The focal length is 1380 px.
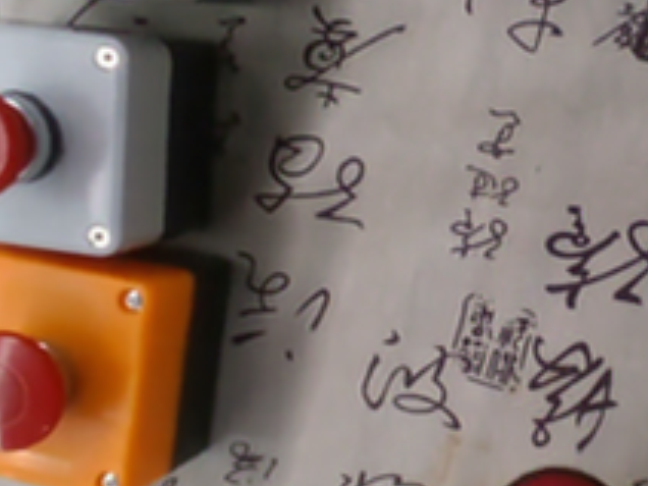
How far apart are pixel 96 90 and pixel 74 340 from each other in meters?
0.085

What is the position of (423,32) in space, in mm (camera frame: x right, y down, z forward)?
(35, -75, 493)

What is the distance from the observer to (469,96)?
1.607 ft

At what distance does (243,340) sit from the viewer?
1.758 feet

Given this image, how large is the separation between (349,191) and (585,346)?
0.103m

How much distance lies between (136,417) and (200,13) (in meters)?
0.149

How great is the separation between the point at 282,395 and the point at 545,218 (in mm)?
124

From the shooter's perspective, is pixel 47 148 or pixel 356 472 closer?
pixel 47 148

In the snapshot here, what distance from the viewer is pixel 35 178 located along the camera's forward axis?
47.5 cm

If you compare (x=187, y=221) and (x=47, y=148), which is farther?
(x=187, y=221)

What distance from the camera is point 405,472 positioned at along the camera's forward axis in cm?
51.9

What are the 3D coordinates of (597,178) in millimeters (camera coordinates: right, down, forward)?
(95, -23, 477)

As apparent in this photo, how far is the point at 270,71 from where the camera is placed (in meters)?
0.518

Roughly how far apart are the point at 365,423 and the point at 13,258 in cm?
13.6

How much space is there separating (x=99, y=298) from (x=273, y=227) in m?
0.072

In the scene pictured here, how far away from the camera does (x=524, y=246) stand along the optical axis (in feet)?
1.609

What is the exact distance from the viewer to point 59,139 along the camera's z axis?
0.477 meters

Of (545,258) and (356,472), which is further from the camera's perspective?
(356,472)

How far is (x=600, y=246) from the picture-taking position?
480 millimetres

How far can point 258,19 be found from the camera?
20.35 inches

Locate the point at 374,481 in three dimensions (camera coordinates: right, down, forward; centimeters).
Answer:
(1.9, 9.0, 52.4)
